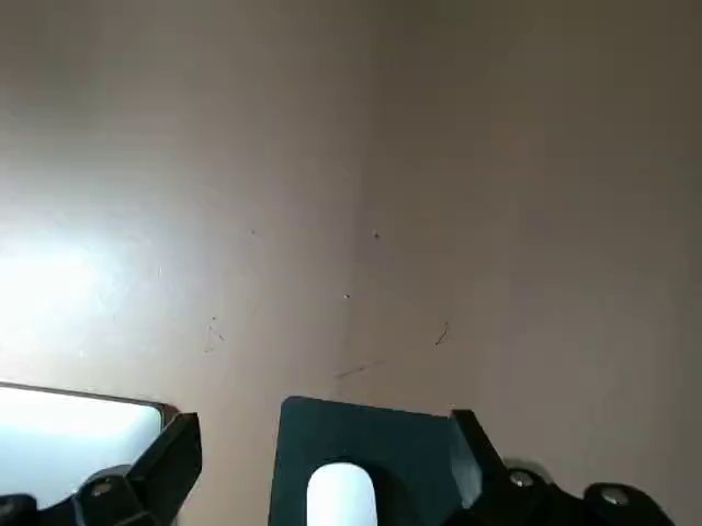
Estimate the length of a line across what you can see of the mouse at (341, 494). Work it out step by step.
Actual size ≈ 5.6 cm
Endpoints: (306, 494), (374, 494)
Apparent size = 374 - 306 = 68 px
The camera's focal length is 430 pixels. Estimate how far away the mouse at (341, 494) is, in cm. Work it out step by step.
Distance = focal length · actual size / apparent size = 430 · 5.6 / 68 = 35.4 cm
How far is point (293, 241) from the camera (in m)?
0.354
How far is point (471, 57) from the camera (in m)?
0.340
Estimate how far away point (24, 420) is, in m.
0.366
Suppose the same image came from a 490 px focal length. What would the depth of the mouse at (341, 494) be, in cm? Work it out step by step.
Distance = focal length · actual size / apparent size = 490 · 5.6 / 68 = 40.4 cm
